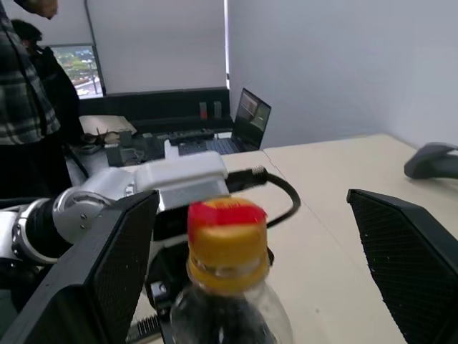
Between the laptop at (253, 111) and the yellow cap at (227, 261), how far is it?

Approximately 851 mm.

Give me the width of the yellow cap, please.

Close to 27 mm.

Work out how far the yellow cap is from the camera's viewpoint.

Maybe 92 mm.

What's the depth of the laptop in this frame?

Looks like 908 mm.

